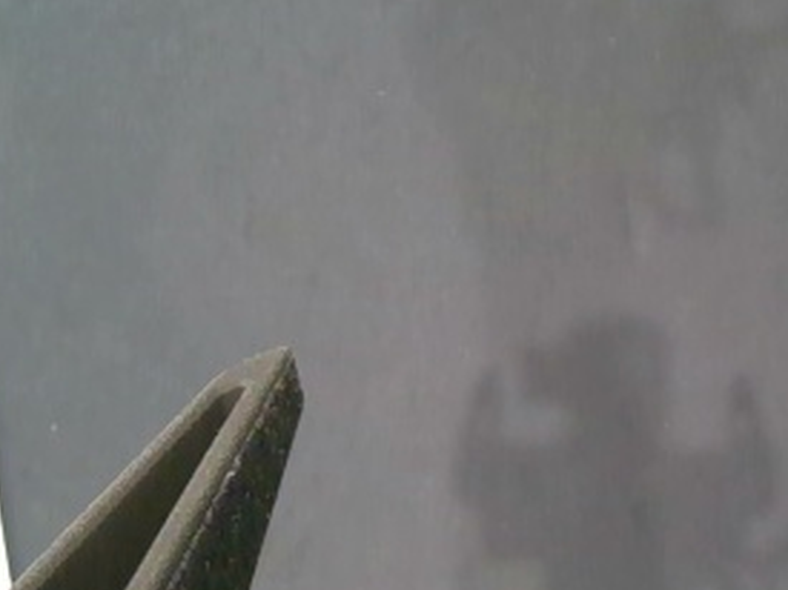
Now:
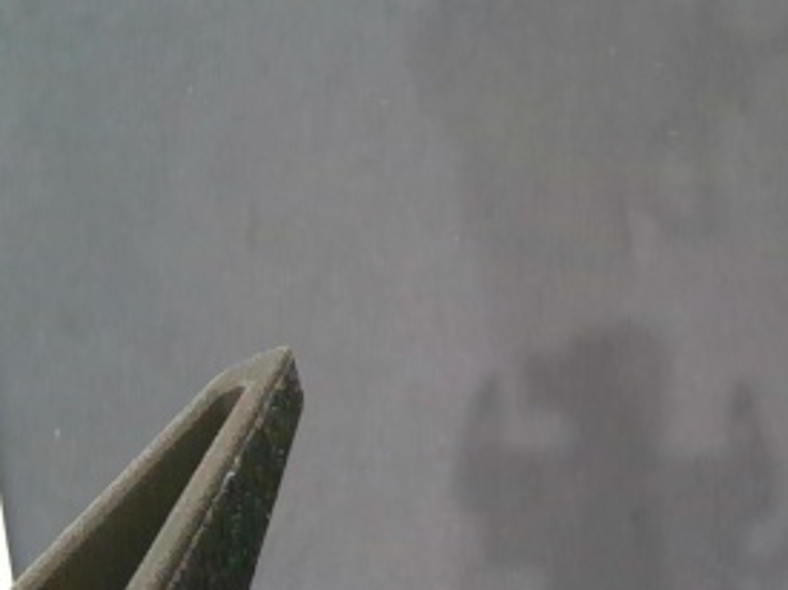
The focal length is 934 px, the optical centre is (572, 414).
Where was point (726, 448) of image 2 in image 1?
[726, 441]
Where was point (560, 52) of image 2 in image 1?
[558, 43]
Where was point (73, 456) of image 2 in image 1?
[69, 451]
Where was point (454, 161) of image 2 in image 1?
[452, 153]
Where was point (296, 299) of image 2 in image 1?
[293, 292]
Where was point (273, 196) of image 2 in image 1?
[270, 188]
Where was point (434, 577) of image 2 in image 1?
[433, 571]
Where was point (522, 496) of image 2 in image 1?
[522, 491]
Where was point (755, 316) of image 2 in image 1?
[755, 309]
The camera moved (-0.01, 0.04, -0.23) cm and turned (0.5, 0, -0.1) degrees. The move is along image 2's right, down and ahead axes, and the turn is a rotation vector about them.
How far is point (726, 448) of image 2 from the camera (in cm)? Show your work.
In image 1: (726, 441)
Lens distortion: small
With the camera's turn undone = (726, 441) rotated by (-0.5, 0, 0.1) degrees = (726, 449)
Parallax in y = 449 − 448 = 1 px, too small to triangulate
Depth ≈ 40.0 cm
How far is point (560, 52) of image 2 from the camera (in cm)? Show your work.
In image 1: (558, 43)
Lens distortion: small
With the camera's turn undone = (558, 43) rotated by (-0.5, 0, 0.1) degrees = (559, 52)
Parallax in x = 559 − 560 = -1 px, too small to triangulate
Depth ≈ 38.3 cm
